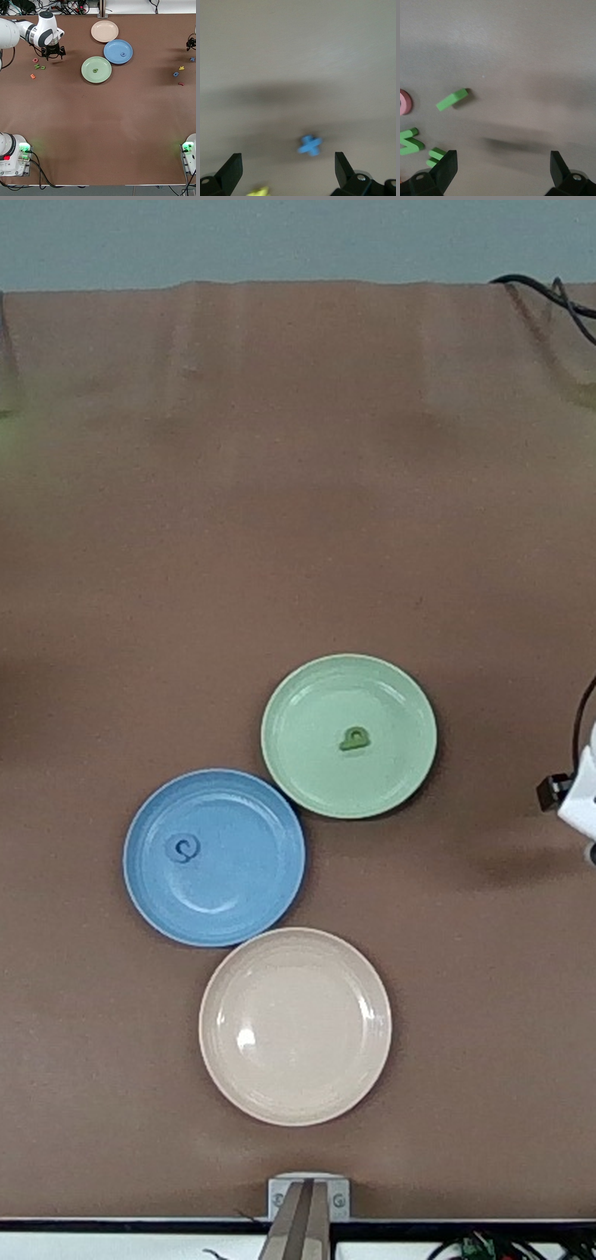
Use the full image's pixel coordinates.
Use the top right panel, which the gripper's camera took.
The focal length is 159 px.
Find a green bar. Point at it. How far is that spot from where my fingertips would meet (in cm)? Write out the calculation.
Where the fingertips would meet: at (503, 159), depth ≈ 16.4 cm
Green bar: at (452, 100), depth ≈ 16.3 cm
Forward = object depth - fingertip depth = 16.3 - 16.4 = -0.1 cm
Right of the fingertips ≈ -5.3 cm
Down from the fingertips ≈ -6.2 cm
Distance = sqrt(forward^2 + right^2 + down^2) = sqrt((-0.1)^2 + (-5.3)^2 + (-6.2)^2) = 8.2 cm
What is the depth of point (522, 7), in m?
0.15
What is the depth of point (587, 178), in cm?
10.5
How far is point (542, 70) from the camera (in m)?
0.16
